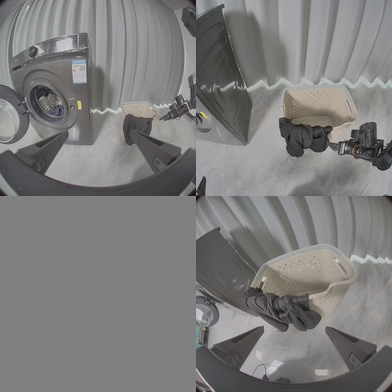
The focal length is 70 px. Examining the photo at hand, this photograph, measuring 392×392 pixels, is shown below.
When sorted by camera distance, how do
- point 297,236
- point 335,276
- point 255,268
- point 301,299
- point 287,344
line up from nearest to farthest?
point 301,299
point 335,276
point 287,344
point 297,236
point 255,268

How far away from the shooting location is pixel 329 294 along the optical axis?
174 millimetres

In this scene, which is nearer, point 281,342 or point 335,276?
point 335,276

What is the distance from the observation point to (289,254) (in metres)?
0.311

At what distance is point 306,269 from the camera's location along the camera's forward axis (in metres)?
0.374

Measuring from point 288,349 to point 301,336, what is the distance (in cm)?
13.4

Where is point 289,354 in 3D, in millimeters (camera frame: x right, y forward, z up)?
(-28, 350, -406)

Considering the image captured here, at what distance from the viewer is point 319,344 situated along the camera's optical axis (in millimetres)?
333

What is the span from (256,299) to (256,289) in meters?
0.072

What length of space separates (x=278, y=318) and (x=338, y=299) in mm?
211

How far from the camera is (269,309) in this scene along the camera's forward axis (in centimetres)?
18.6

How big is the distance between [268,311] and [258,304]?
0.136ft

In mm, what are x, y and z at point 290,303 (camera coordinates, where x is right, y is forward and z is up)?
(-10, 177, -26)

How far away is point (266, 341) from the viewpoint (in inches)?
17.74

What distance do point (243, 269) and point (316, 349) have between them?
0.822 metres

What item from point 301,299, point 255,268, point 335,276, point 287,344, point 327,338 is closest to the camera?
point 301,299

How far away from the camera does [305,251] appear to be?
292 millimetres

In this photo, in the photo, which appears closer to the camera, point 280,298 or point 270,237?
point 280,298

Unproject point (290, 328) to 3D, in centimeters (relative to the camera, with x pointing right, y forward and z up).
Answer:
(-2.1, 45.1, -24.8)

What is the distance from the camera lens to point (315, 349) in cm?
32.1

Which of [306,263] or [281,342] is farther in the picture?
[281,342]

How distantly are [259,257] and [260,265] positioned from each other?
95 mm

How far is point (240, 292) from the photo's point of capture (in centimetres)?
44.6
